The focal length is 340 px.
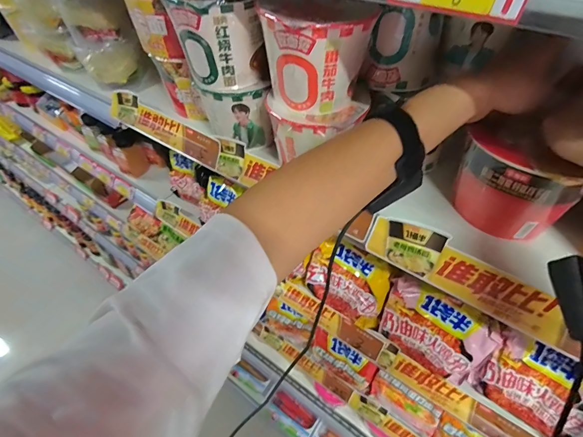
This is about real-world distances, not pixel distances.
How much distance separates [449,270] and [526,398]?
27.2 centimetres

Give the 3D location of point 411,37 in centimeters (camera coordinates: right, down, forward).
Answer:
(14.6, -22.1, 41.0)

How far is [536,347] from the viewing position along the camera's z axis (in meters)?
0.473

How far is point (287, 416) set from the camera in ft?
4.227

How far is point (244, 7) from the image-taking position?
0.379 meters

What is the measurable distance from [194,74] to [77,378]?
38.9 cm

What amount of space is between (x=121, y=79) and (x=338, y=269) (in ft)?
1.970

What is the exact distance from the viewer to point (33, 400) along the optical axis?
0.582ft

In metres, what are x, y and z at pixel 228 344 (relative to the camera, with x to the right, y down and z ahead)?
(-0.046, 0.092, 0.246)

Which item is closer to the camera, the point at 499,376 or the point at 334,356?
the point at 499,376

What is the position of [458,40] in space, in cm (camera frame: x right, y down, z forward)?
(22.7, -24.2, 45.7)

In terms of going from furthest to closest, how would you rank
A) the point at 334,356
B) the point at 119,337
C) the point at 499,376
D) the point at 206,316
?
1. the point at 334,356
2. the point at 499,376
3. the point at 206,316
4. the point at 119,337

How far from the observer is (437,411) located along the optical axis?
690 mm

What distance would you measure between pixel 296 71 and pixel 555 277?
0.322m

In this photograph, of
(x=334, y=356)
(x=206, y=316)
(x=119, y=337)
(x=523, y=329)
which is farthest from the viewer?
(x=334, y=356)

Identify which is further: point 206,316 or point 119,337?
point 206,316

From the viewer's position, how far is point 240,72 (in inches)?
17.14

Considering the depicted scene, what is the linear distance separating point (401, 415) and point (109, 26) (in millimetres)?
1015

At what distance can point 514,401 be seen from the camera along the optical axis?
0.488 m

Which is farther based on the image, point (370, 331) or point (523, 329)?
point (370, 331)

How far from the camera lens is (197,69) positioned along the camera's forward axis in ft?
1.437

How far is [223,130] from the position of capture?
1.655 ft

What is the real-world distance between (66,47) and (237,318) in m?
0.855
